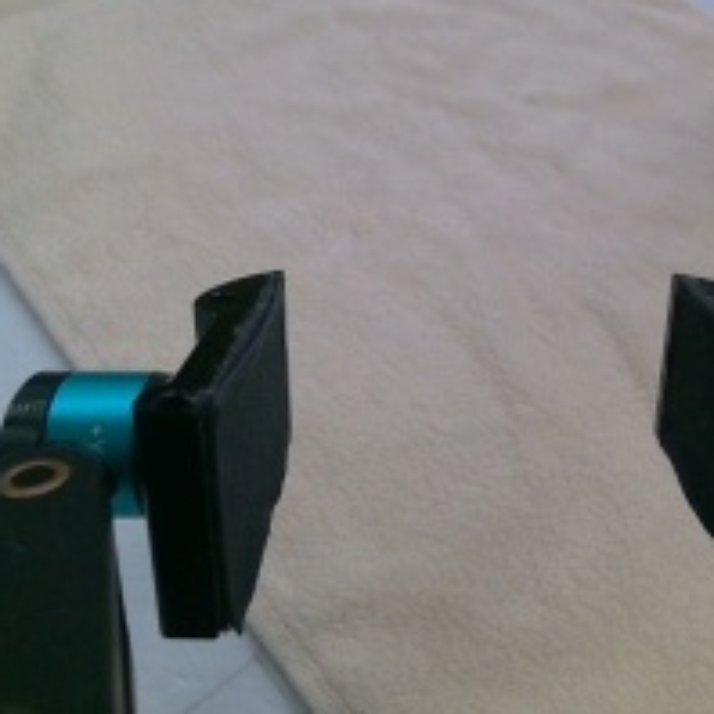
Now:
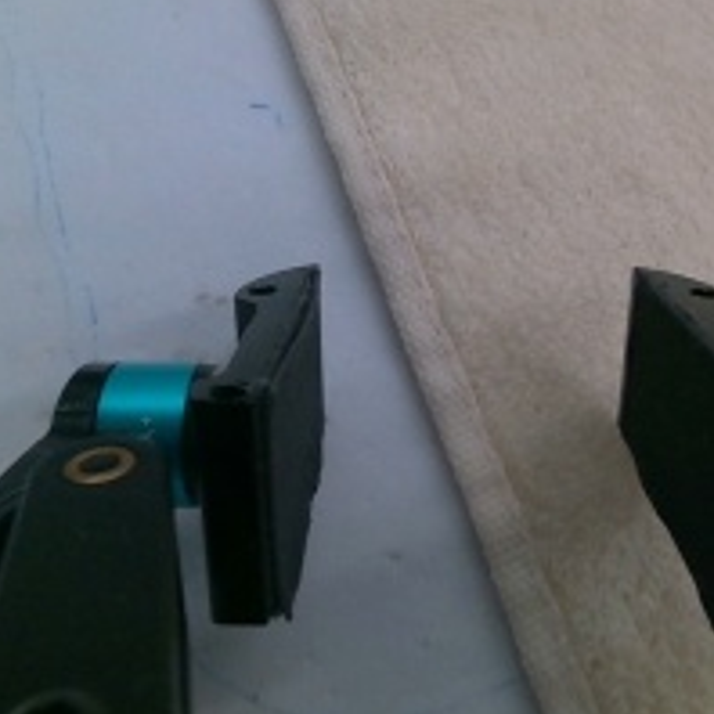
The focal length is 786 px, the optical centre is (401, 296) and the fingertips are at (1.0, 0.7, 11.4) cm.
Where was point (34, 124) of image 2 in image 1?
out of view
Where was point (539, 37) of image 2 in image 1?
[113, 184]
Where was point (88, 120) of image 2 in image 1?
out of view
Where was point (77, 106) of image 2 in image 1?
out of view
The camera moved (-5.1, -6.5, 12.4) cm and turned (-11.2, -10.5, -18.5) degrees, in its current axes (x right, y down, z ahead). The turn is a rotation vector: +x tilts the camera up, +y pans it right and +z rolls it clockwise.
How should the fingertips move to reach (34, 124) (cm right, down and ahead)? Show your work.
Match in image 1: out of view, so can't triangulate
Depth: about 12.1 cm
Right of the camera = (x - centre x) * depth / focal length = (34 - 401) * 12.1 / 786 = -5.6 cm
Down from the camera = (y - centre y) * depth / focal length = (124 - 296) * 12.1 / 786 = -2.6 cm
From the fingertips = (right, down, depth) - fingertips = (-5.6, -2.6, 12.1) - (1.0, 0.7, 11.4) = (-6.6, -3.3, 0.7) cm
Between the fingers? no
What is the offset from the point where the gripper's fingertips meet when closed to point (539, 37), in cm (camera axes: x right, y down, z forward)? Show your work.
Match in image 1: (113, 184)
Lens distortion: small
With the camera's turn undone = (113, 184) rotated by (11.2, 10.5, 18.5) degrees = (329, -34)
Shift in x = 329 - 539 = -210 px
Pixels from centre = 329 - 401 = -72 px
Depth = (focal length * move right - pixels from centre * move ahead) / shift = (786 * (-5.1) - (-72) * 12.4) / (-210) = (-4008.6 - (-892.8)) / (-210) = -3115.8 / (-210) = 14.8 cm
Right of the camera = (x - centre x) * depth / focal length = (539 - 401) * 14.8 / 786 = 2.6 cm
Down from the camera = (y - centre y) * depth / focal length = (37 - 296) * 14.8 / 786 = -4.9 cm
From the fingertips = (right, down, depth) - fingertips = (2.6, -4.9, 14.8) - (1.0, 0.7, 11.4) = (1.6, -5.6, 3.4) cm
Between the fingers? no
